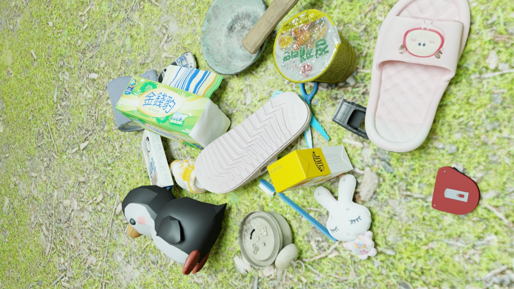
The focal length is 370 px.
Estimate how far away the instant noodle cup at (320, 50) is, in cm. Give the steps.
Edge pixels: (273, 52), (355, 52)
Physical size: about 11.9 cm
Size in pixels = 355 - 273 = 82 px
Distance = focal length * physical size / size in pixels = 370 * 11.9 / 82 = 53.7 cm
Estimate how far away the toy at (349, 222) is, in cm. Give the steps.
Edge pixels: (341, 176), (374, 256)
Physical size: about 12.8 cm
Size in pixels = sqrt((374 - 341)^2 + (256 - 176)^2) = 87 px
Distance = focal length * physical size / size in pixels = 370 * 12.8 / 87 = 54.4 cm
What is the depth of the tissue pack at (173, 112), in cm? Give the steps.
Edge pixels: (121, 94), (226, 131)
Physical size: about 21.3 cm
Size in pixels = sqrt((226 - 121)^2 + (131 - 94)^2) = 111 px
Distance = focal length * physical size / size in pixels = 370 * 21.3 / 111 = 71.0 cm
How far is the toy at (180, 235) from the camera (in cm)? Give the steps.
Edge pixels: (121, 203), (221, 229)
Physical size: about 19.2 cm
Size in pixels = sqrt((221 - 121)^2 + (229 - 203)^2) = 103 px
Distance = focal length * physical size / size in pixels = 370 * 19.2 / 103 = 69.0 cm
